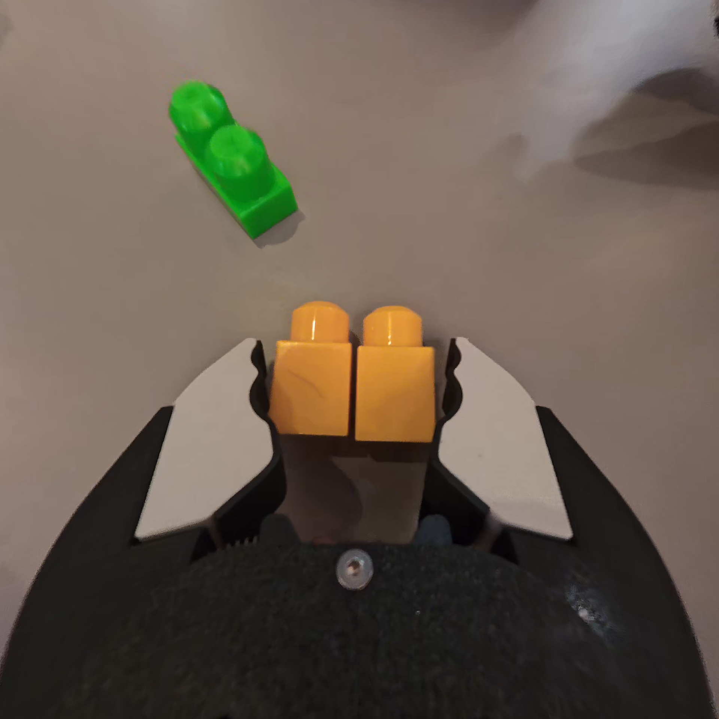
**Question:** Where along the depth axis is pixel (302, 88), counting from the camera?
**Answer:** Roughly 7.5 in from the viewpoint.

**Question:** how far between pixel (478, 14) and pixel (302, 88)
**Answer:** Best guess: 5.1 in.

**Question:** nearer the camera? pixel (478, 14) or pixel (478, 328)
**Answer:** Pixel (478, 328), by the look of it.

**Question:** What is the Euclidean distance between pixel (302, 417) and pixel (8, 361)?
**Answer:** Somewhere around 6.5 in.

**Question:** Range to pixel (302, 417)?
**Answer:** Its depth is about 4.7 in.

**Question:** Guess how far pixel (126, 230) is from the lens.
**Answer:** It's 6.7 in away.

